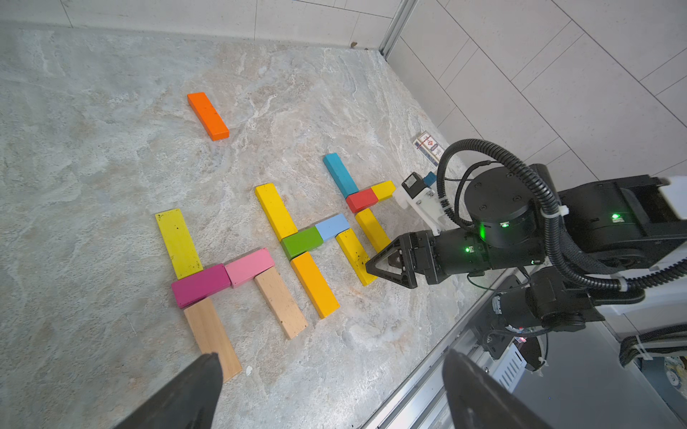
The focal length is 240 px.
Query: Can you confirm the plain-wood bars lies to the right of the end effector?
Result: nope
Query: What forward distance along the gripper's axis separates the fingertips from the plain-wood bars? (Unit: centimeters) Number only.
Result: 12.7
